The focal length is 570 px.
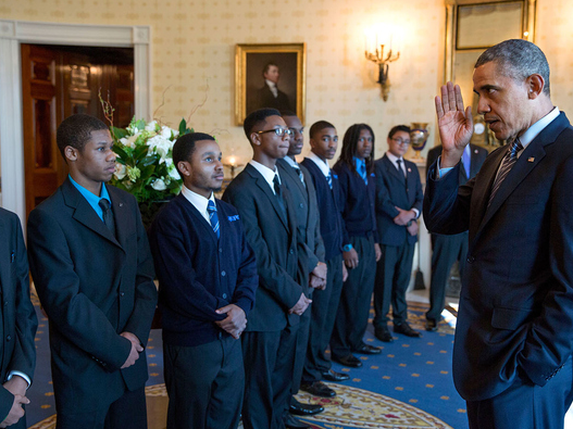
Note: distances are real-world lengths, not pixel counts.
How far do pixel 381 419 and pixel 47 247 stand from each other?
7.22 feet

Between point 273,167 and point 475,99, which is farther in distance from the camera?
point 475,99

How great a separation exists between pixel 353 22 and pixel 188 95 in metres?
2.24

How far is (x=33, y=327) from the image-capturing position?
2.12 metres

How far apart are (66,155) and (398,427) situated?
2.32 metres

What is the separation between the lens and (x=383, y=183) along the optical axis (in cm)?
509

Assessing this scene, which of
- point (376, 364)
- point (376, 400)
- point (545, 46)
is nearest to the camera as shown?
point (376, 400)

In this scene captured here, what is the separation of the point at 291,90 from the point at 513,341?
560 cm

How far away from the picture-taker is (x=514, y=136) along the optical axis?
1802mm

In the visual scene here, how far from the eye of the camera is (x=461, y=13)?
6.15 metres

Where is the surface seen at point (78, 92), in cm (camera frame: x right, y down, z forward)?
(-289, -170, 797)

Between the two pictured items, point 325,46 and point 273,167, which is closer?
point 273,167

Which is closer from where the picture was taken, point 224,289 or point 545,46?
point 224,289

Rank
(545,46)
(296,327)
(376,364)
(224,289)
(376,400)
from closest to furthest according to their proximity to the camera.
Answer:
1. (224,289)
2. (296,327)
3. (376,400)
4. (376,364)
5. (545,46)

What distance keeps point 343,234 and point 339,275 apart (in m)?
0.38

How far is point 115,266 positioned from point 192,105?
5.19 metres

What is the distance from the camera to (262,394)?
9.31 ft

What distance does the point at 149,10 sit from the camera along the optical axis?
278 inches

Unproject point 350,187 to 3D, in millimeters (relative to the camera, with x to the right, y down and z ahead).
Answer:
(511, -216, 4484)

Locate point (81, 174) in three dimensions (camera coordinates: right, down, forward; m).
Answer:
(-0.82, -0.16, 2.30)

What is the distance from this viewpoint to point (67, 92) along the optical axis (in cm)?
786

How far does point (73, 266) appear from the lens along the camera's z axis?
2165 millimetres

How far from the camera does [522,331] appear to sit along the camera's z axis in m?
1.61
